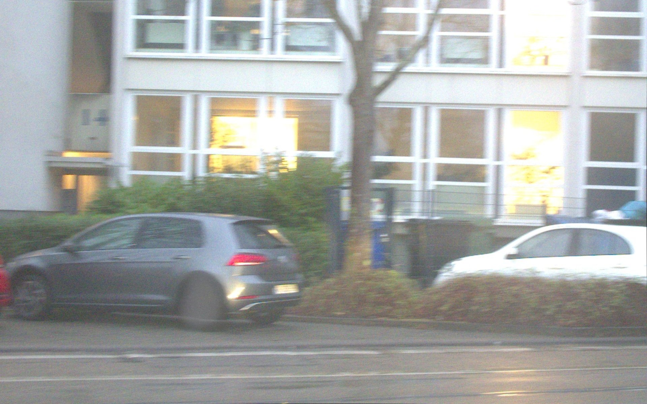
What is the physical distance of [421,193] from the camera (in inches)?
1130

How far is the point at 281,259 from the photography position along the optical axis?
14.3 m

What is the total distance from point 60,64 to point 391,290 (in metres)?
13.7

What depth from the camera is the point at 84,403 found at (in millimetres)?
8313

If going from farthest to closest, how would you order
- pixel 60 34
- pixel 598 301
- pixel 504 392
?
pixel 60 34 > pixel 598 301 > pixel 504 392

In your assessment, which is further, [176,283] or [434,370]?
[176,283]

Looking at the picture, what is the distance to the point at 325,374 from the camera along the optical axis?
10433 millimetres

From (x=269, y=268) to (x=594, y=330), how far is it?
4139 mm

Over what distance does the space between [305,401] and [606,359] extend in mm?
4862

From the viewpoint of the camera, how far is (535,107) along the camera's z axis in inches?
1121

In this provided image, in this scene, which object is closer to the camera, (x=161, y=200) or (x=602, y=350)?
(x=602, y=350)

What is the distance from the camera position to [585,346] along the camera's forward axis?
1387 cm

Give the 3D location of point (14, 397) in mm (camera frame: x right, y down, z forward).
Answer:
(-2232, 1449, 8411)

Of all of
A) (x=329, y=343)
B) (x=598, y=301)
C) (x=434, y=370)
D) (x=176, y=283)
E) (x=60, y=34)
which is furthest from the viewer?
(x=60, y=34)

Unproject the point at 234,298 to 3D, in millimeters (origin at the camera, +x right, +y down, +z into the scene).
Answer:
(-1047, 1202, 13944)

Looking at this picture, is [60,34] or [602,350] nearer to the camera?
[602,350]

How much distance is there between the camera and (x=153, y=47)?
27.9 meters

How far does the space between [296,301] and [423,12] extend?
15564 millimetres

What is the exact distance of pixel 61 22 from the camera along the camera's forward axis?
27052 millimetres

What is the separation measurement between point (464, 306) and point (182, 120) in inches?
682

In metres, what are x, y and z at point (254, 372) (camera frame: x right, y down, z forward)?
(-0.61, 1.59, 10.53)

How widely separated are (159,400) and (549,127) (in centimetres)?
2325

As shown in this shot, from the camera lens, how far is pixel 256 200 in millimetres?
21367
